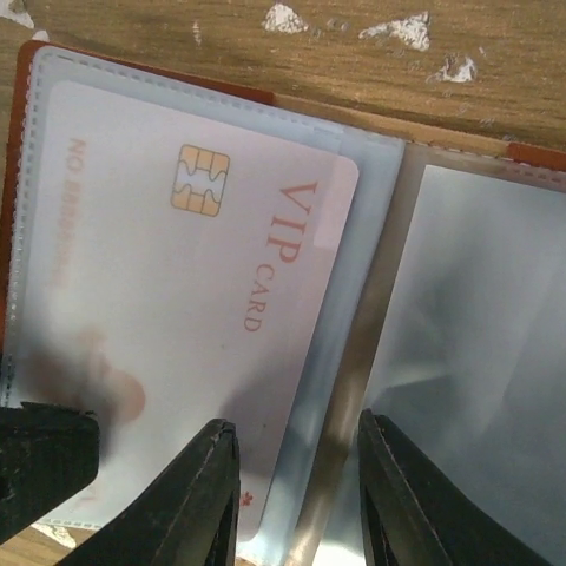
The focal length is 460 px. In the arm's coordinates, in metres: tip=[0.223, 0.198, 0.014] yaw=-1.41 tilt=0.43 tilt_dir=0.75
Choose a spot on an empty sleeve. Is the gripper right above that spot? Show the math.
Empty sleeve: at (531, 354)
Where the gripper would land: (299, 443)
Error right in the picture ≈ 0.045 m
Error up in the picture ≈ 0.020 m
Picture right, in the arm's axes = (cos(yaw), sin(yaw)) = (cos(-1.41), sin(-1.41)) = (0.160, -0.987)
Picture up, in the arm's axes = (-sin(yaw), cos(yaw)) = (0.987, 0.160)
Move = error right * picture right + error up * picture up = 0.045 * (0.160, -0.987) + 0.020 * (0.987, 0.160) = (0.027, -0.041) m
Goal = tip + move = (0.223, 0.198) + (0.027, -0.041) = (0.250, 0.157) m
Distance to move = sqrt(0.027^2 + (-0.041)^2) = 0.049 m
Lined up (within 0.02 m)? 0.049 >= 0.02, so no
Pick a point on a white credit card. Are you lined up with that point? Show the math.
White credit card: at (177, 295)
Where the gripper would land: (299, 443)
Error right in the picture ≈ -0.020 m
Error up in the picture ≈ 0.032 m
Picture right, in the arm's axes = (cos(yaw), sin(yaw)) = (cos(-1.41), sin(-1.41)) = (0.160, -0.987)
Picture up, in the arm's axes = (-sin(yaw), cos(yaw)) = (0.987, 0.160)
Move = error right * picture right + error up * picture up = -0.020 * (0.160, -0.987) + 0.032 * (0.987, 0.160) = (0.028, 0.025) m
Goal = tip + move = (0.223, 0.198) + (0.028, 0.025) = (0.251, 0.223) m
Distance to move = sqrt(0.028^2 + 0.025^2) = 0.038 m
Lined up (within 0.02 m)? 0.038 >= 0.02, so no
